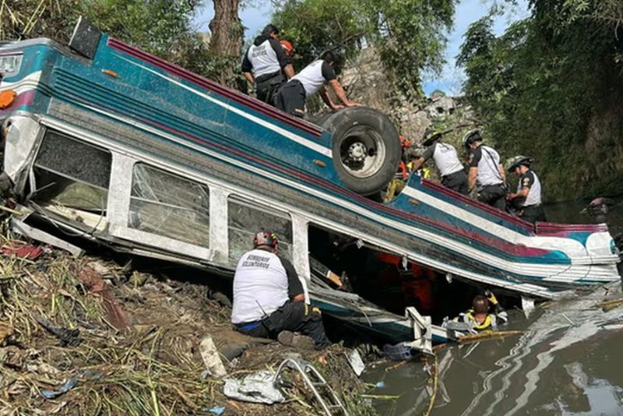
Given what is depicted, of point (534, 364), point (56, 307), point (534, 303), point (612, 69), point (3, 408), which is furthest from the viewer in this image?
point (612, 69)

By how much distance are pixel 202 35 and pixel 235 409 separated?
11.1 meters

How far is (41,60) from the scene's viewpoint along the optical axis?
4.22 metres

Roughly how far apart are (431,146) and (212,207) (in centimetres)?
361

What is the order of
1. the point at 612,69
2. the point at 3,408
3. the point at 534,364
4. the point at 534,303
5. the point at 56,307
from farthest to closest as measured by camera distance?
the point at 612,69 → the point at 534,303 → the point at 534,364 → the point at 56,307 → the point at 3,408

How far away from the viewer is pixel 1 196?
4.28 metres

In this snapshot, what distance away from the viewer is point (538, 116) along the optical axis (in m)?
18.9

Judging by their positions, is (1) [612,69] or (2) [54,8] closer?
(2) [54,8]

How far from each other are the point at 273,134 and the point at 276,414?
233 centimetres

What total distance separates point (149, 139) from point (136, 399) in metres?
1.97

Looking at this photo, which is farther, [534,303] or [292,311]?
[534,303]

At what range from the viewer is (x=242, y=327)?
4879 millimetres

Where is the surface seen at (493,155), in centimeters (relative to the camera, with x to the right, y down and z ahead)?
(220, -64, 754)

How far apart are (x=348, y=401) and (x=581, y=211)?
11.4m

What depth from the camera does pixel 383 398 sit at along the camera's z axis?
4.82m

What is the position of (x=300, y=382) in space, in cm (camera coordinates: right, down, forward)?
(-7, 108, 389)

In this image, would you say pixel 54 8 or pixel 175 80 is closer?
pixel 175 80

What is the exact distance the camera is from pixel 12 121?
13.4 ft

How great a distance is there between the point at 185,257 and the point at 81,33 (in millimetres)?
1738

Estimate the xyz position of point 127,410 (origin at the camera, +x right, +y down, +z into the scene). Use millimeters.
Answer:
(-986, 1086, 3340)

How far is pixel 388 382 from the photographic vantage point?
549cm

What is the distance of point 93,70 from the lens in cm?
441

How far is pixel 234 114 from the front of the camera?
4949mm
